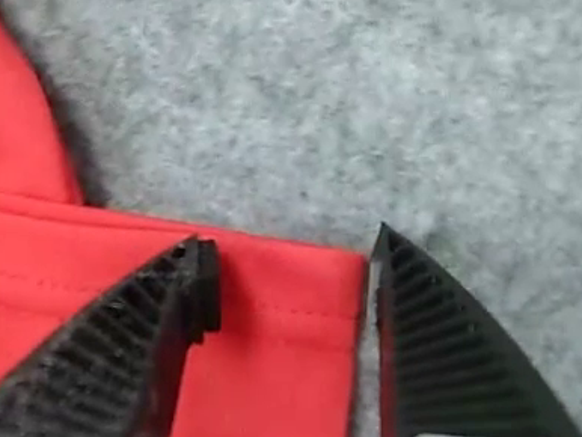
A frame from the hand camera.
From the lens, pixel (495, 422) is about 0.09 meters away.
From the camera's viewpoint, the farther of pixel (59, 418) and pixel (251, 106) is pixel (251, 106).
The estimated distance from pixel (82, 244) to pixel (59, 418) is 0.04 meters.
